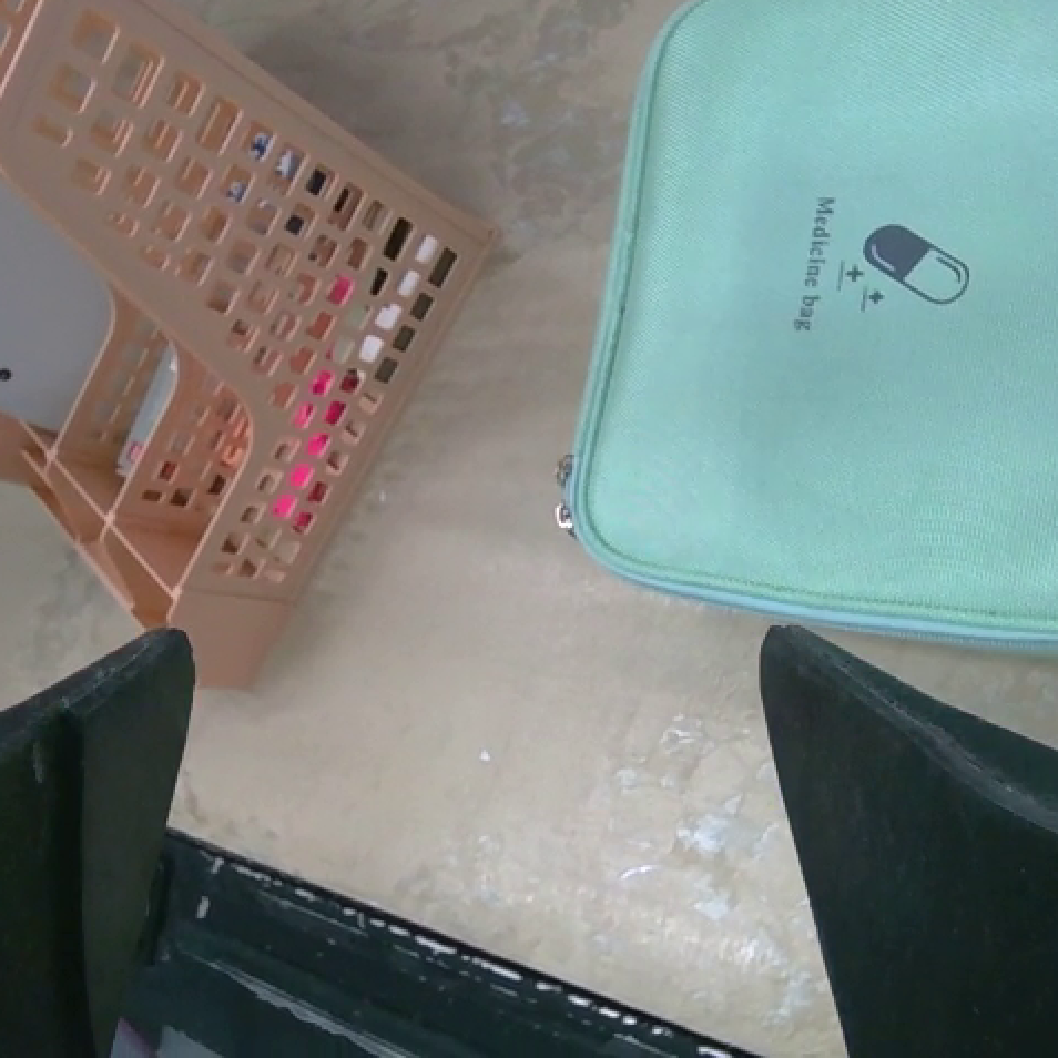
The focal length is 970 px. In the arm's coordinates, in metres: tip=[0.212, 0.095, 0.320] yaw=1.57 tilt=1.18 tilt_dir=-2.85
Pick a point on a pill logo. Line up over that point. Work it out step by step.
Pill logo: pixel (901, 253)
Going straight down, the gripper lands at: (905, 694)
Gap right in the image ≈ 0.030 m
Gap up in the image ≈ 0.151 m
Image right, in the arm's axes = (cos(yaw), sin(yaw)) = (cos(1.57), sin(1.57)) = (0.001, 1.000)
Image up, in the arm's axes = (-sin(yaw), cos(yaw)) = (-1.000, 0.001)
Move = gap right * image right + gap up * image up = 0.030 * (0.001, 1.000) + 0.151 * (-1.000, 0.001) = (-0.151, 0.030) m
Target = tip + move = (0.212, 0.095) + (-0.151, 0.030) = (0.061, 0.125) m
Distance to move = sqrt((-0.151)^2 + 0.030^2) = 0.154 m
Already lined up (within 0.02 m)? 0.154 >= 0.02, so no
